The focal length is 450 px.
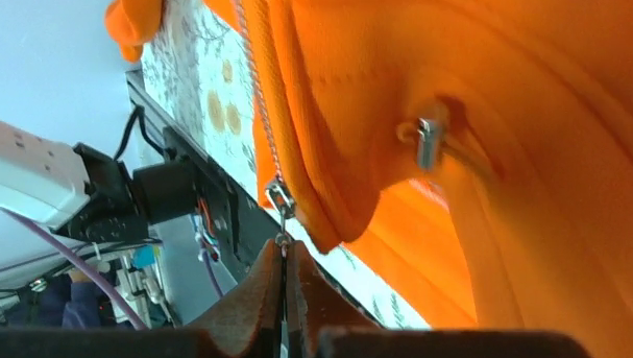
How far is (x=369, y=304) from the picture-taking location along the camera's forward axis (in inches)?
10.63

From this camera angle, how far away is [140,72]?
2.196 ft

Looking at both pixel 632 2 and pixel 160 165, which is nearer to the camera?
pixel 632 2

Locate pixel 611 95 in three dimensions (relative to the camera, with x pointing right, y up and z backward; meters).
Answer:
(0.075, 0.021, -0.119)

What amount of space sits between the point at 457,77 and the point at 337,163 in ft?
0.17

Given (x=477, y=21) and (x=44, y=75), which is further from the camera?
(x=44, y=75)

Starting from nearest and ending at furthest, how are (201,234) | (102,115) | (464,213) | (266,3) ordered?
(266,3)
(464,213)
(201,234)
(102,115)

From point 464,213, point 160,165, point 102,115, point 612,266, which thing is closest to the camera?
point 612,266

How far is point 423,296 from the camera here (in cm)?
21.7

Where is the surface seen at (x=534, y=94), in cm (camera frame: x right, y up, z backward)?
(6.1, 2.4, -13.1)

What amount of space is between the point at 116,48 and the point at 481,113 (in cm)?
66.5

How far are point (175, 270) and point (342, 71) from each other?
68.9 centimetres

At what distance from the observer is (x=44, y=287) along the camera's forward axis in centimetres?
72.8

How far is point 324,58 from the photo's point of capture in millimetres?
121

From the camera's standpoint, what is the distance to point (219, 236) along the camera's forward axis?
0.46m

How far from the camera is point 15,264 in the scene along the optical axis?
0.71m

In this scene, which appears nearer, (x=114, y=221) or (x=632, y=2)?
(x=632, y=2)

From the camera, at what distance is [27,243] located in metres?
0.71

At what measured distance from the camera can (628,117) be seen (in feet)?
0.39

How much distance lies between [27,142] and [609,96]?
0.40 m

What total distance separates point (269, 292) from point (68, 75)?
0.69m

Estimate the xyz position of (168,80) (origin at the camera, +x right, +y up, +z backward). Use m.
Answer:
(-0.170, 0.112, -0.509)

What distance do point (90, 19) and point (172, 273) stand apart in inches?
16.82
